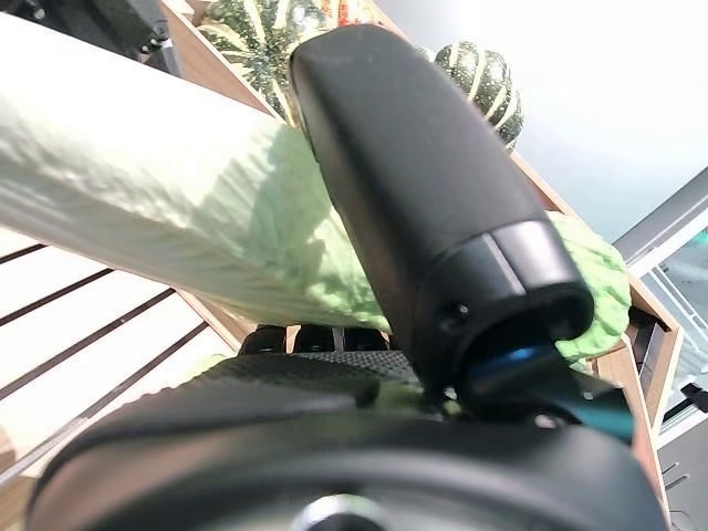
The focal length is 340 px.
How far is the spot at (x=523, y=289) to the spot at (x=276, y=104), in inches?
around 17 inches

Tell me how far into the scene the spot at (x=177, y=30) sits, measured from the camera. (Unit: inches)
around 16 inches

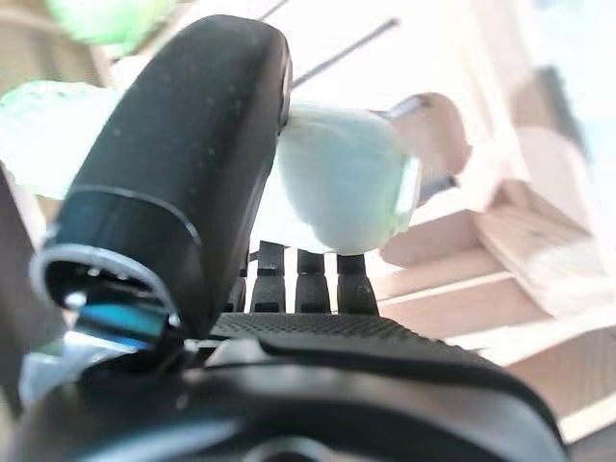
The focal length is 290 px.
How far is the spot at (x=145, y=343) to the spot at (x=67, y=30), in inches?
around 16 inches

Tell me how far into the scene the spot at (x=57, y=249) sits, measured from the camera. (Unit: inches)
around 2 inches

